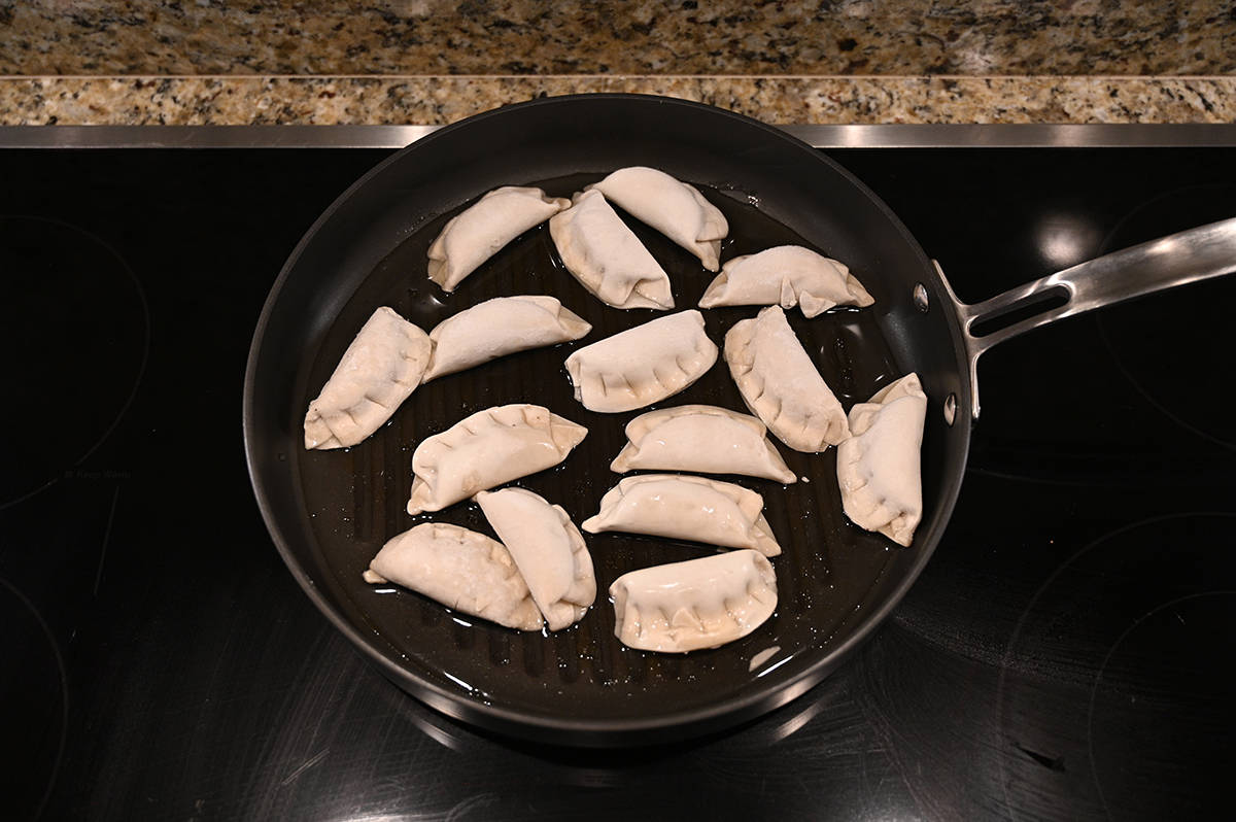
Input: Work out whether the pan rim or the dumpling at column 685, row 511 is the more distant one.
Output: dumpling
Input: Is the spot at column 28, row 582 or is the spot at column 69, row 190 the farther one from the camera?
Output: spot at column 69, row 190
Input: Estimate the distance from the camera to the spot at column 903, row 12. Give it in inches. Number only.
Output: 24.4
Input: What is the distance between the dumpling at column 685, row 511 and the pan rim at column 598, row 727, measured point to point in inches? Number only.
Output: 4.5
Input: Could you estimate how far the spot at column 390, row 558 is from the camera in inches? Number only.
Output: 19.7
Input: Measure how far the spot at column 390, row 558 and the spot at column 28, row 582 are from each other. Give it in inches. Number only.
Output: 6.7
